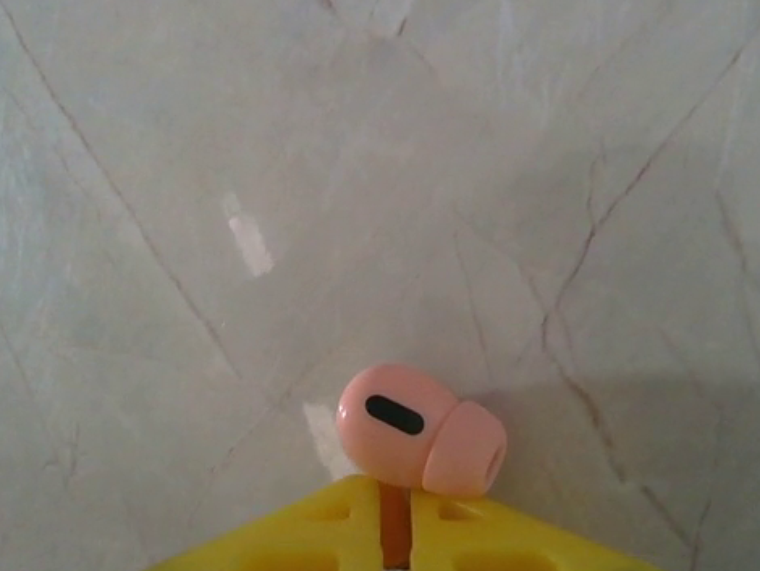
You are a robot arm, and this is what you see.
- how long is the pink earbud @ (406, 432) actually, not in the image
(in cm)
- 2.3 centimeters
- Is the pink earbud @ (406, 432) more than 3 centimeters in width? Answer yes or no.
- no
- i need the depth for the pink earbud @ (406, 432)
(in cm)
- 8.5 centimeters
